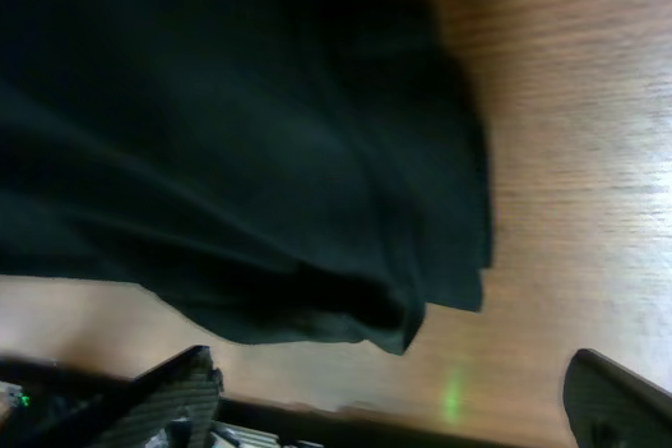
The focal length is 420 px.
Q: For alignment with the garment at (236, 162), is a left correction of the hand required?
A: Yes
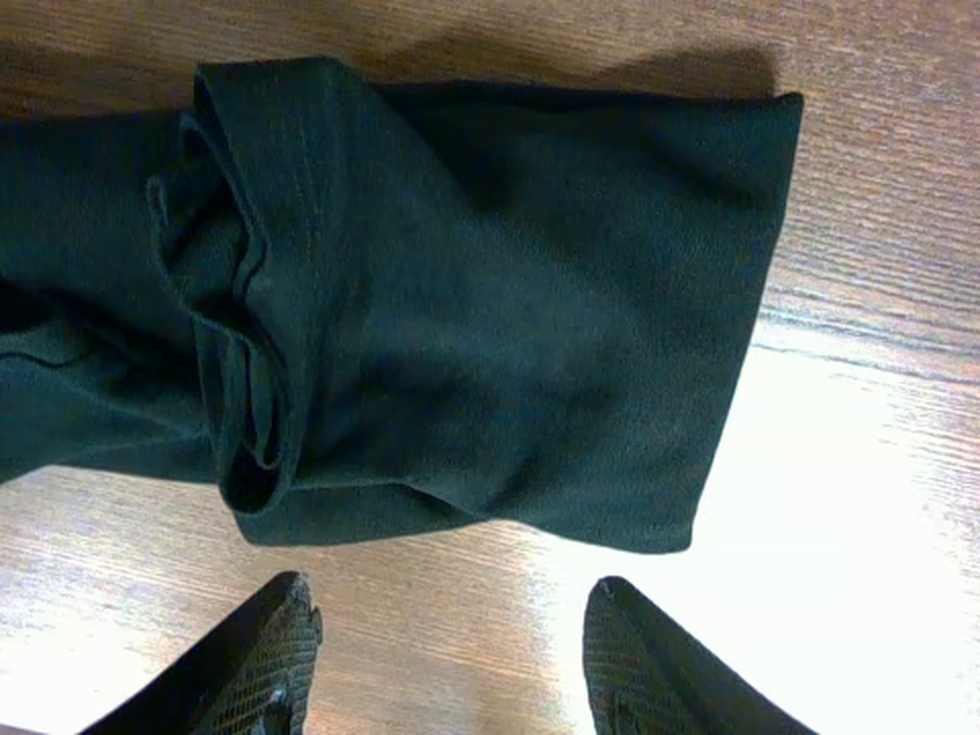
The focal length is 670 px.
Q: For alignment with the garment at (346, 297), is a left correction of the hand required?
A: Yes
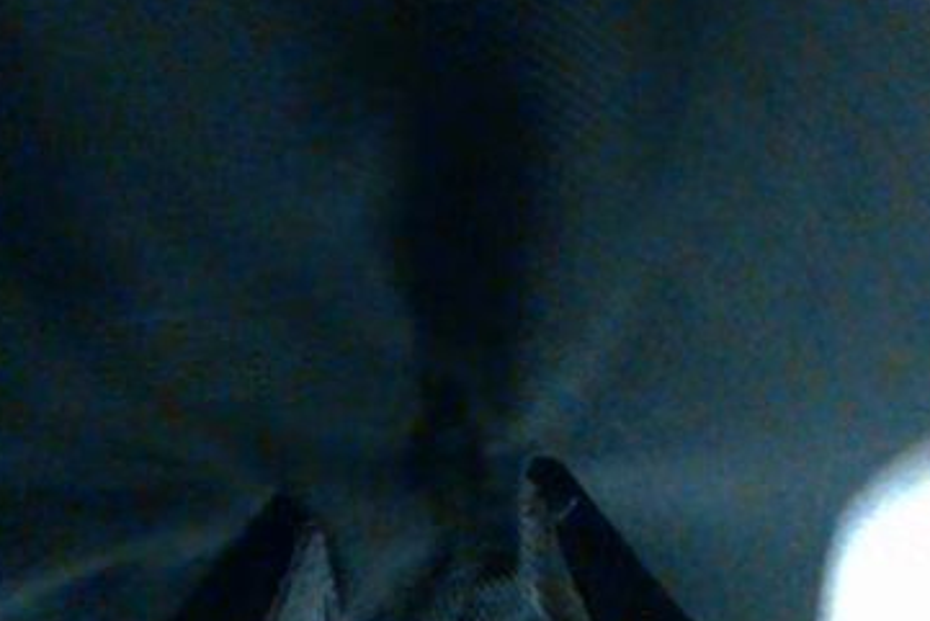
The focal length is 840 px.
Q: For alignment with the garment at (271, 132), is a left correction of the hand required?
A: Yes
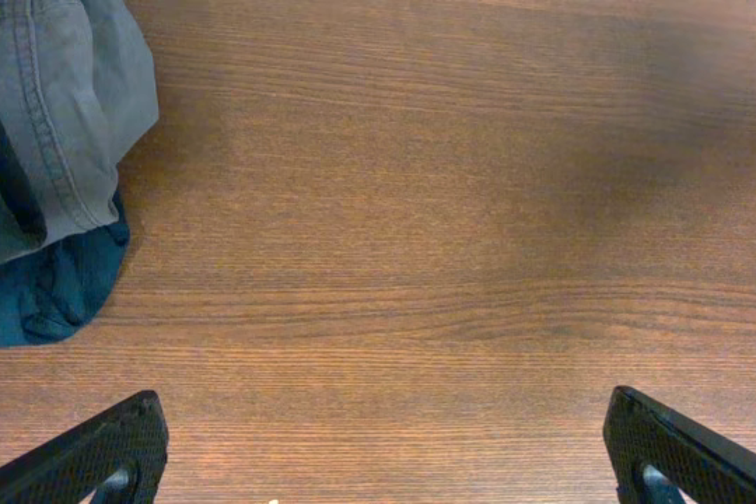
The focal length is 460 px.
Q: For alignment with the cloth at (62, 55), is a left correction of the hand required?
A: Yes
